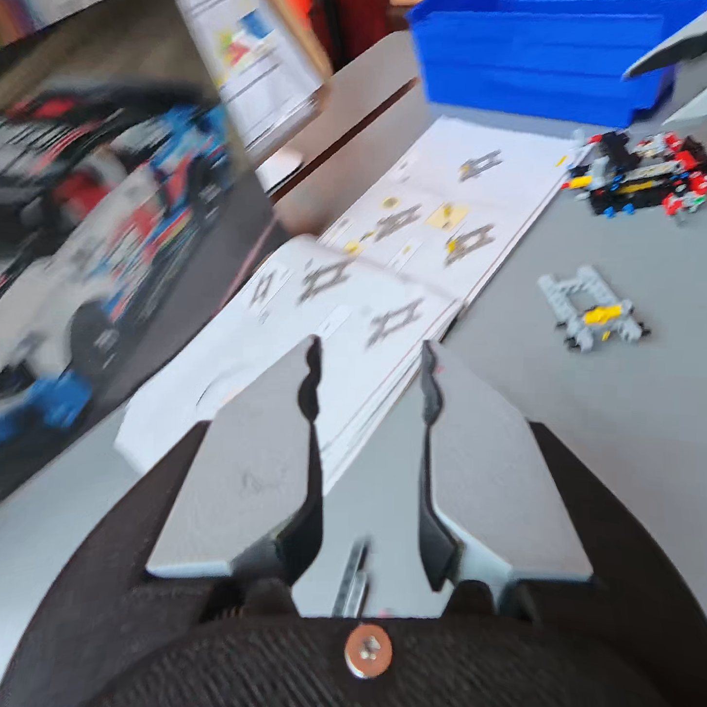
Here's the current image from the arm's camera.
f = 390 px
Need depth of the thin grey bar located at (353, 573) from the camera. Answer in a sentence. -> The thin grey bar located at (353, 573) sits 230 millimetres from the camera.
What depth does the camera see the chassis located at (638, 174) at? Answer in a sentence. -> The photo places the chassis located at (638, 174) at a depth of 341 millimetres.
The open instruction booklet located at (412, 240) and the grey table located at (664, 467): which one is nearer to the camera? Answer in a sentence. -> From the camera's viewpoint, the closer of the open instruction booklet located at (412, 240) and the grey table located at (664, 467) is the grey table.
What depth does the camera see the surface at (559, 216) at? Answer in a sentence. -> Measured from the camera, the surface at (559, 216) is 377 millimetres away.
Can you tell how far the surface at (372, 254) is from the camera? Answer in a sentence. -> Relative to the camera, the surface at (372, 254) sits at a depth of 404 millimetres.
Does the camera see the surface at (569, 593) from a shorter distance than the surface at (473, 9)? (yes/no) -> yes
